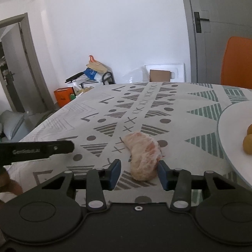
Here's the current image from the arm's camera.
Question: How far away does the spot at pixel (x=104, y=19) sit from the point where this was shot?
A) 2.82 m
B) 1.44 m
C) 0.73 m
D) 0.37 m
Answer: B

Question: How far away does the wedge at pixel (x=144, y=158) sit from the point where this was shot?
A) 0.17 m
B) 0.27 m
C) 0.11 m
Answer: A

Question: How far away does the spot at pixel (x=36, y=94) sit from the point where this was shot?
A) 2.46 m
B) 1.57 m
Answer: A

